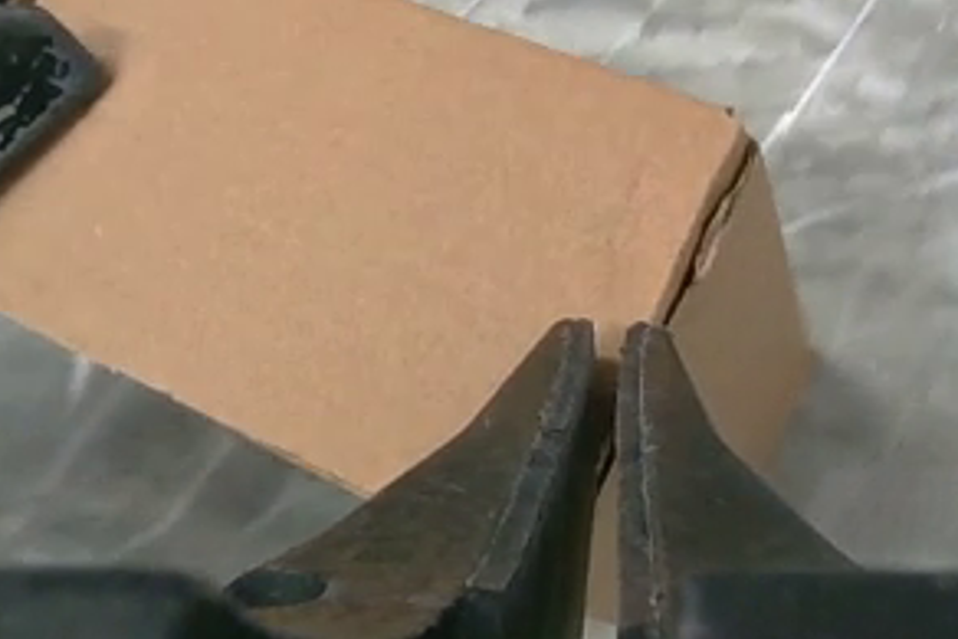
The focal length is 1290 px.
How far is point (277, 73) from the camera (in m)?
0.18
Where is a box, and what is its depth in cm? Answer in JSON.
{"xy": [333, 208], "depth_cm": 17.1}
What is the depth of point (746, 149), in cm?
16.7
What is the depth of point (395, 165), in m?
0.17
